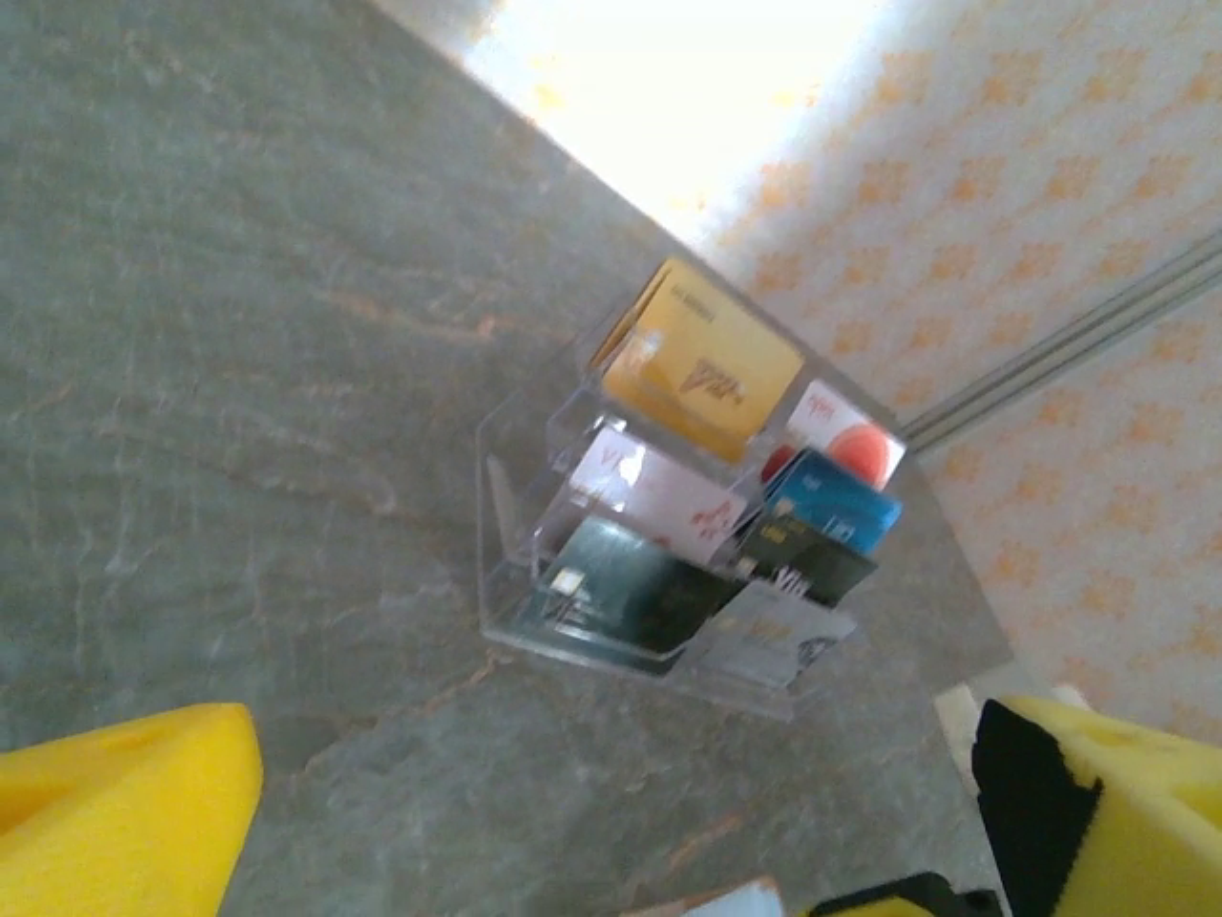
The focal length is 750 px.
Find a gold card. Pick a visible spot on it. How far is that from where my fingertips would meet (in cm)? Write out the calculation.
Where the fingertips would meet: at (611, 738), depth ≈ 9.4 cm
Gold card: at (701, 367), depth ≈ 30.9 cm
Ahead = object depth - fingertip depth = 30.9 - 9.4 = 21.5 cm
Right of the fingertips ≈ 4.0 cm
Down from the fingertips ≈ -7.3 cm
Straight-line distance = √(ahead² + right² + down²) = √(21.5² + 4.0² + (-7.3)²) = 23.1 cm
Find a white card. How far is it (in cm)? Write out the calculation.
Pixel: (673, 505)
Opposite edges: (637, 527), (675, 461)
Size in the image = √((675 - 637)² + (527 - 461)²) = 76 px
Physical size ≈ 3.1 cm
Depth = focal length × physical size / size in the image = 750 × 3.1 / 76 = 30.6 cm
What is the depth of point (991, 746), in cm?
8.8
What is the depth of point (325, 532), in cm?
25.2
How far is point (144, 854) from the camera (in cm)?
7.5
